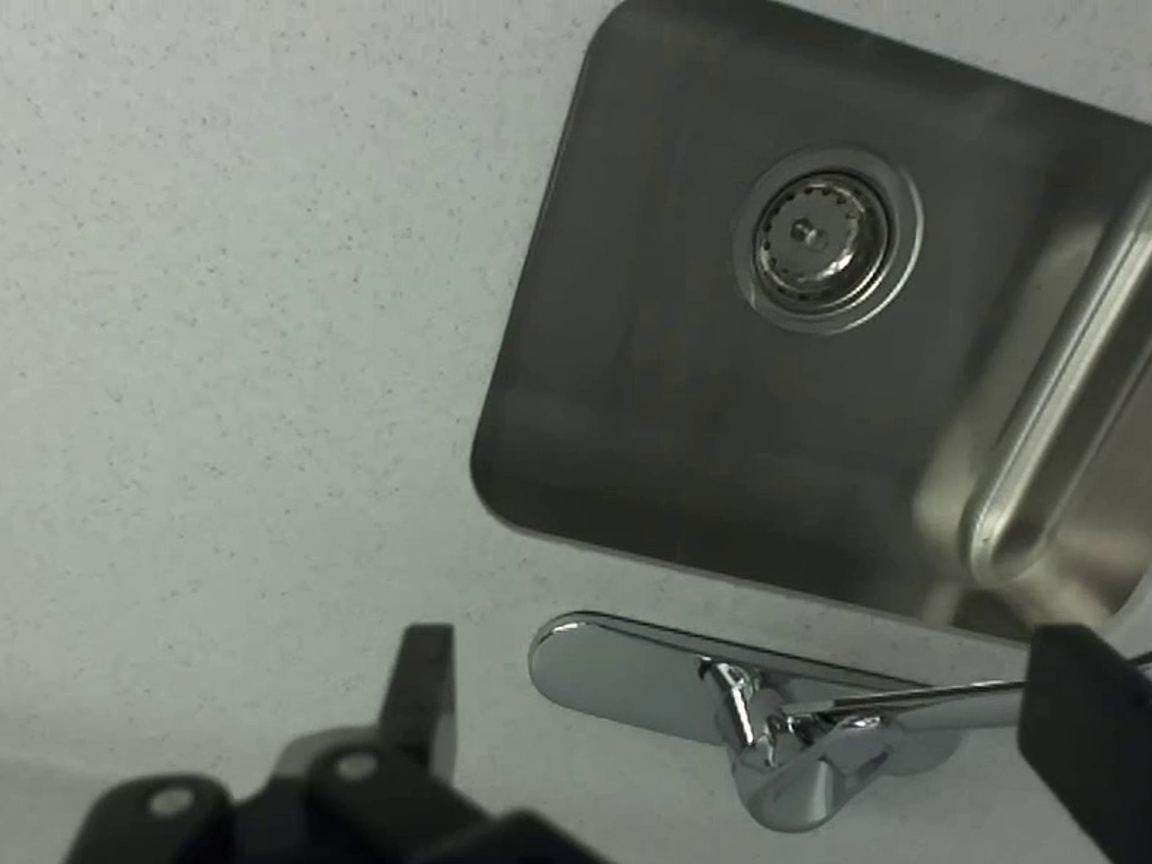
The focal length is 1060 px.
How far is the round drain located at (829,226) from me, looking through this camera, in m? Roughly 0.668 m.
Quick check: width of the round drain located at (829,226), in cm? roughly 11.9 cm
